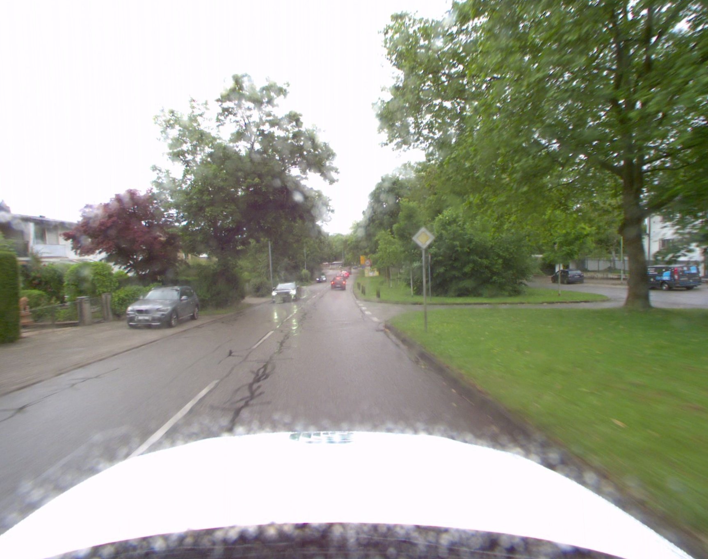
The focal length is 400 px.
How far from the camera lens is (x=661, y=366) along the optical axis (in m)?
5.96

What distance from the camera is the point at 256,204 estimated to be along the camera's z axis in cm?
2194

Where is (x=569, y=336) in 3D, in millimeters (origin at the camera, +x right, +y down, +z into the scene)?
(4337, 1143, 8594)

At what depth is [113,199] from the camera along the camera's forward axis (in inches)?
780

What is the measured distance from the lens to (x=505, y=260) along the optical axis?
29.7m

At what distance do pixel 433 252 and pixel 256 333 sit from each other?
21.0 metres

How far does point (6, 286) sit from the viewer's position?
10.4 meters

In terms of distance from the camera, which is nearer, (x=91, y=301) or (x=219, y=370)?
(x=219, y=370)

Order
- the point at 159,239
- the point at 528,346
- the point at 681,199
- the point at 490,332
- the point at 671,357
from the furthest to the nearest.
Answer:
the point at 159,239, the point at 681,199, the point at 490,332, the point at 528,346, the point at 671,357

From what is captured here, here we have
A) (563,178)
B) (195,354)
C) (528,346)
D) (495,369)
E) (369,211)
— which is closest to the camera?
(495,369)

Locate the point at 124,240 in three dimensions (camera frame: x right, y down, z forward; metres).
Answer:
(-12.89, -2.13, 21.01)

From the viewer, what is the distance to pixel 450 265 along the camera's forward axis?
2995 cm

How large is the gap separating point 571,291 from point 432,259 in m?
10.4

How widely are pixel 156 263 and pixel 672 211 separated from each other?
73.0 ft

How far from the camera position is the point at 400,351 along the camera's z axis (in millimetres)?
8391

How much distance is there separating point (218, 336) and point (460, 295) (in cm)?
2185

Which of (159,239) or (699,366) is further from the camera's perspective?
(159,239)

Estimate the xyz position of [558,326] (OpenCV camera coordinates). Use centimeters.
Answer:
(484, 113, 1014)

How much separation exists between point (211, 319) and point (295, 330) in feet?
23.4

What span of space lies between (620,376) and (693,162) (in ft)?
27.7

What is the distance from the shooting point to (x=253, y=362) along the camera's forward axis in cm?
735

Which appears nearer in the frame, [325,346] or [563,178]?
[325,346]

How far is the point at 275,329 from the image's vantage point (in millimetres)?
12176
